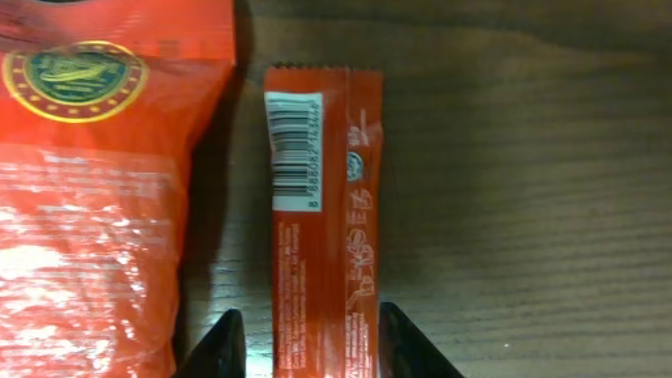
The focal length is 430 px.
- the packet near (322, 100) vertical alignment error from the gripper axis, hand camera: up: 0.045 m
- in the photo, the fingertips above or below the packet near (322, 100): below
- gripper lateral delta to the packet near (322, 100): right: 0.005 m
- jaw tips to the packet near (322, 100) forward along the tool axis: 0.044 m
